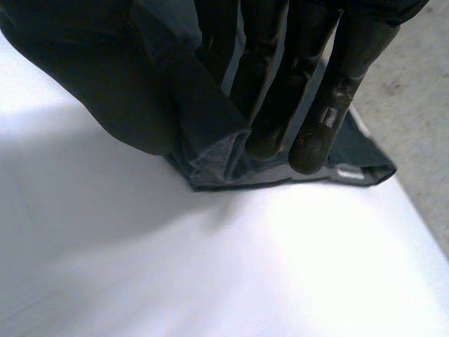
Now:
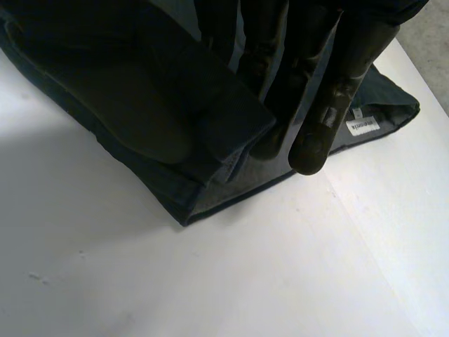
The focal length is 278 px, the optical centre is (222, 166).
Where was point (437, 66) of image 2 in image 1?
[375, 109]
